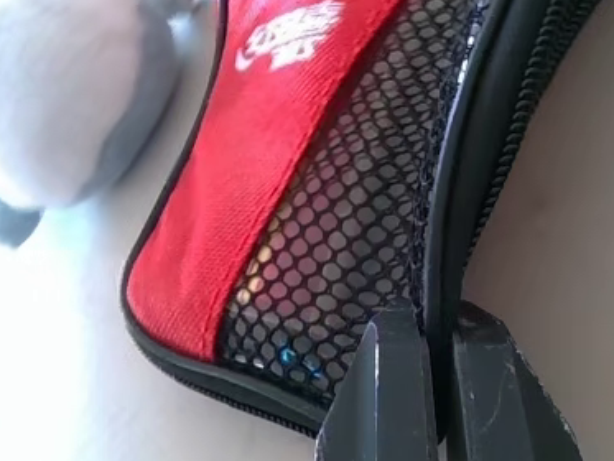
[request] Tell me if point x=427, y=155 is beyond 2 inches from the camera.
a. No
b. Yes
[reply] b
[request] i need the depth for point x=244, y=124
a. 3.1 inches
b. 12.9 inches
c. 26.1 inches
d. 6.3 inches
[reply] d
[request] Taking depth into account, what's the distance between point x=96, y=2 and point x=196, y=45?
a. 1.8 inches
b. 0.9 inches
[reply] a
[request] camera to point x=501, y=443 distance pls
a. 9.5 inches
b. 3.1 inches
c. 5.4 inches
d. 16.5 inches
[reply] b
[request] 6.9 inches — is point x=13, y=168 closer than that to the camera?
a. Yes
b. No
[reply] b
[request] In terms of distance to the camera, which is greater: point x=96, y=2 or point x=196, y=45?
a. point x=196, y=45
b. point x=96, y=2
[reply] a
